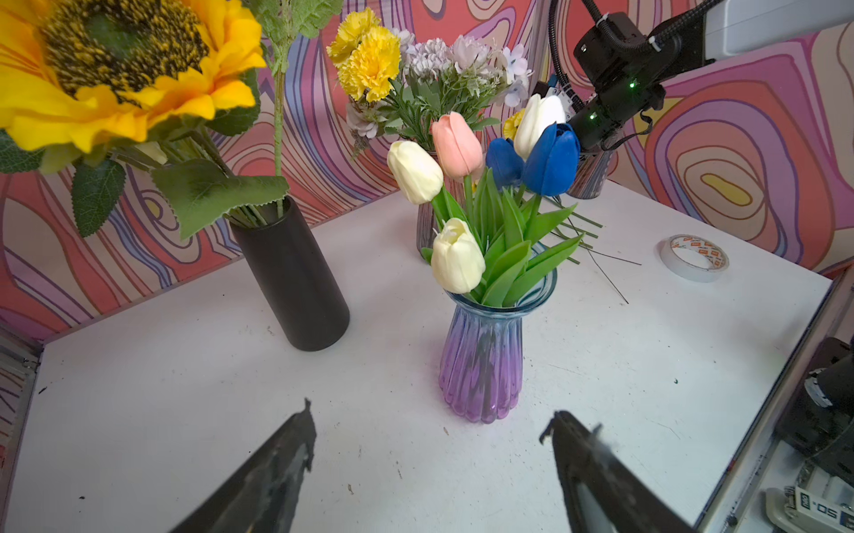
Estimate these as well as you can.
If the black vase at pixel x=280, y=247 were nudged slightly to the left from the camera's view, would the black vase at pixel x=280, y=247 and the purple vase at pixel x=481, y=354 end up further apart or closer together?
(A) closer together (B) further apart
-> (B) further apart
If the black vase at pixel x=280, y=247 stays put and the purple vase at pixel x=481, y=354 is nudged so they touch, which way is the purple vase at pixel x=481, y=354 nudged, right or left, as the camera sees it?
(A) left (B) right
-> (A) left
